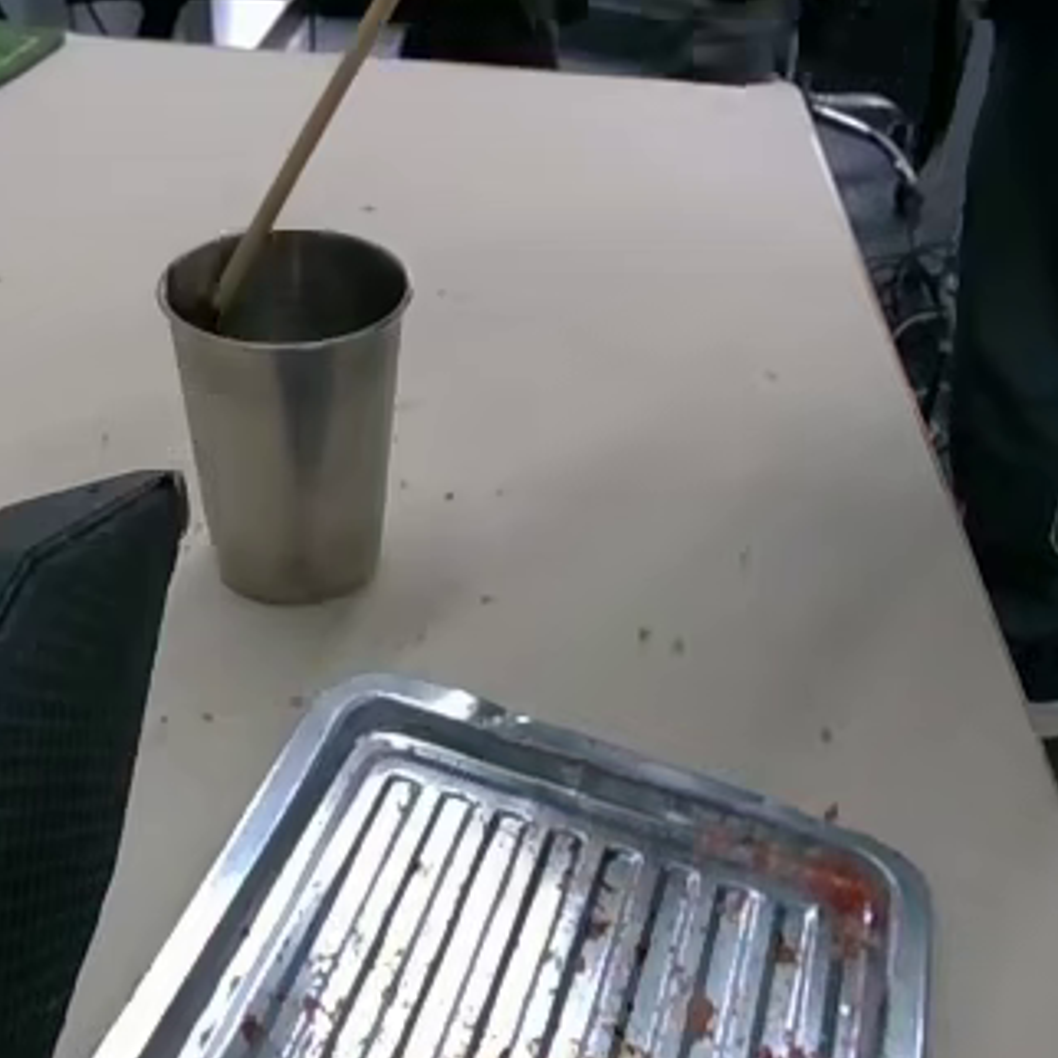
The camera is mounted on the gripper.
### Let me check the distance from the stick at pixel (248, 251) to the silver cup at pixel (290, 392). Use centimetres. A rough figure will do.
5 centimetres

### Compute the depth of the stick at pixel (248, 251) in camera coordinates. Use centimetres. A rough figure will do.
33 centimetres

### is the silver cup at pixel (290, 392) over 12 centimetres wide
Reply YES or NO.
NO

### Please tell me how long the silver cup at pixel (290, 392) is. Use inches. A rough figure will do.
4 inches

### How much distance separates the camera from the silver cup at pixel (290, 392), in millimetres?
302 millimetres

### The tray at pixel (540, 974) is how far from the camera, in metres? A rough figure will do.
0.24 metres

